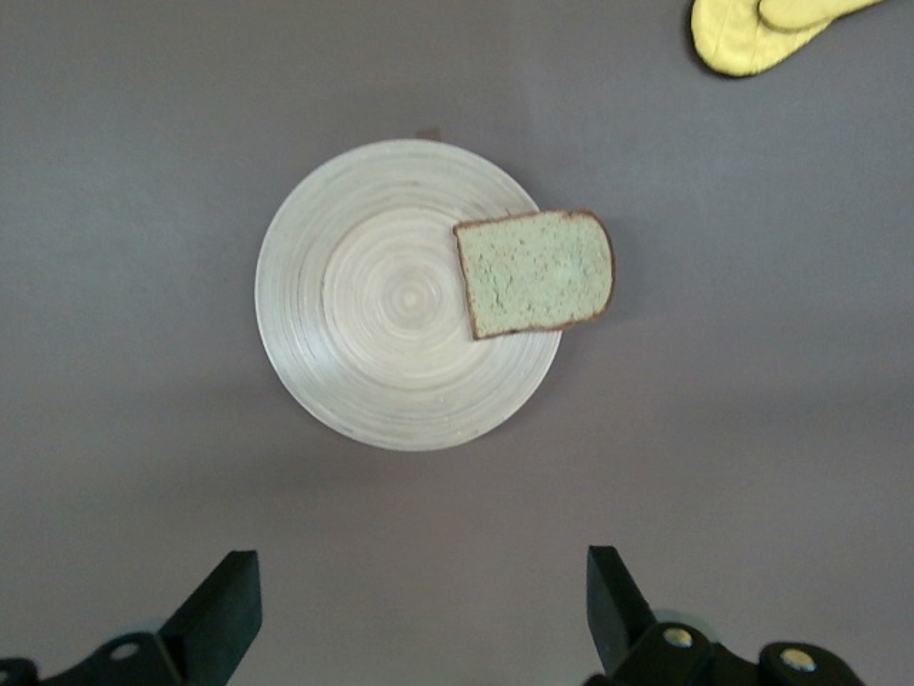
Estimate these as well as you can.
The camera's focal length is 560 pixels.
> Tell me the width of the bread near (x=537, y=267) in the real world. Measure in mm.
About 141 millimeters
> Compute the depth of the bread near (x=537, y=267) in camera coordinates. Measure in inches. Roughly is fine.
About 20 inches
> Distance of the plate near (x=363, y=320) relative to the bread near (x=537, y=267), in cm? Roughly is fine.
About 19 centimeters
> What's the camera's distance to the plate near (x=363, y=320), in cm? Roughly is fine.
About 57 centimeters
